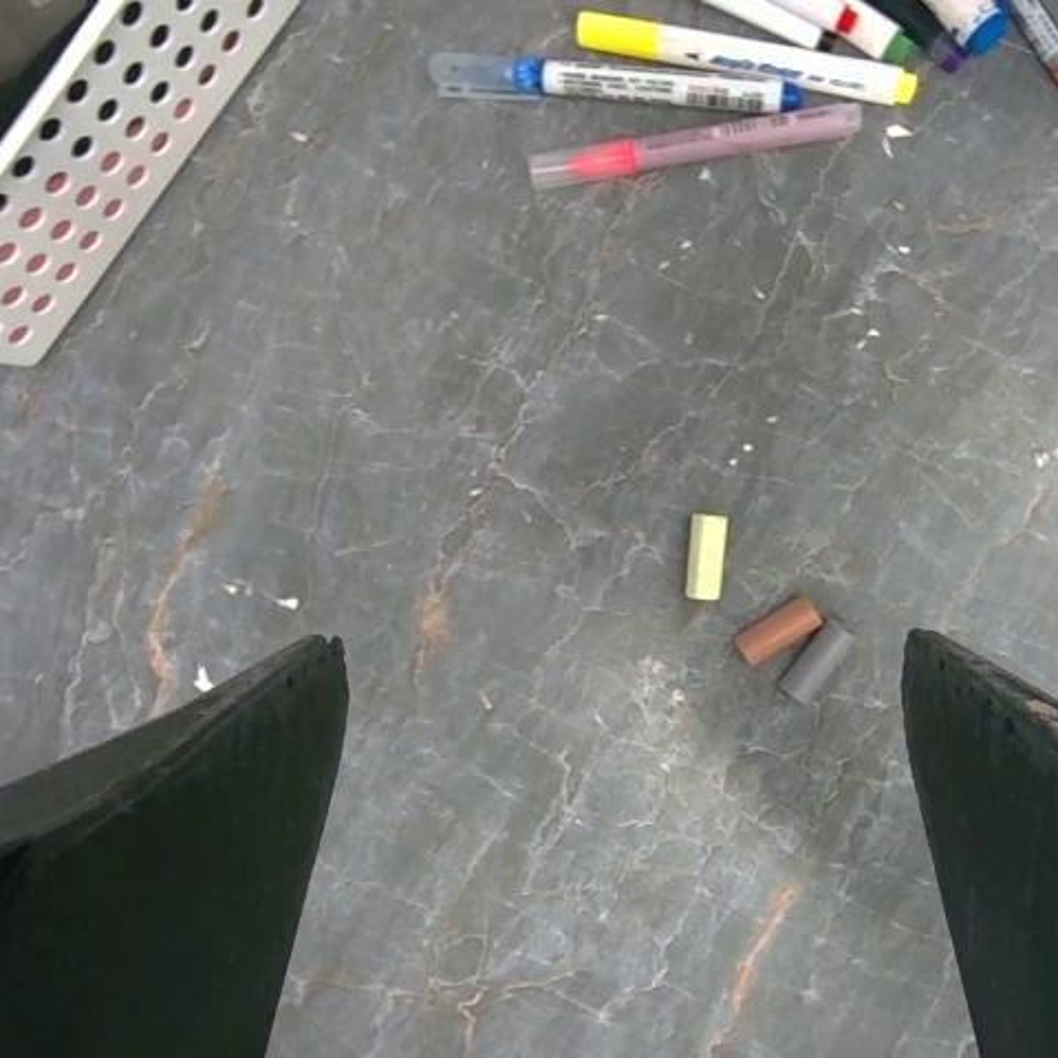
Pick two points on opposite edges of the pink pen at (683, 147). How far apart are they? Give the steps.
True size ~ 11.8 cm
Edge pixels: (530, 173), (860, 118)
Apparent size = sqrt((860 - 530)**2 + (173 - 118)**2) = 335 px
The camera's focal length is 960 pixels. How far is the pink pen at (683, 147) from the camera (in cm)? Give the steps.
Depth = focal length * true size / apparent size = 960 * 11.8 / 335 = 33.8 cm
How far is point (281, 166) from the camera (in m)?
0.362
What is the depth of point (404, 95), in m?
0.357
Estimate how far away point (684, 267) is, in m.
0.348
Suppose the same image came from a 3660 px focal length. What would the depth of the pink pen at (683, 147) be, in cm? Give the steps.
Depth = focal length * true size / apparent size = 3660 * 11.8 / 335 = 128.9 cm
